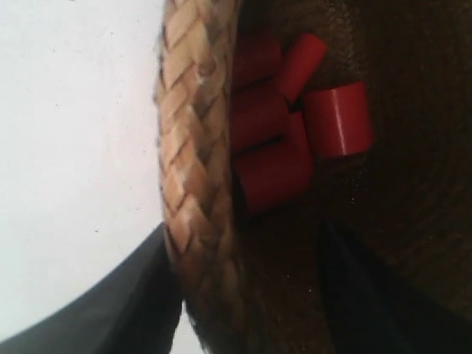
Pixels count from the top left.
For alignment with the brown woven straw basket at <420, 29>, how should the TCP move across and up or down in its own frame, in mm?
120 mm right / 43 mm up.

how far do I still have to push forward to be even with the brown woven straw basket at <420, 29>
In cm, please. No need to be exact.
20 cm.

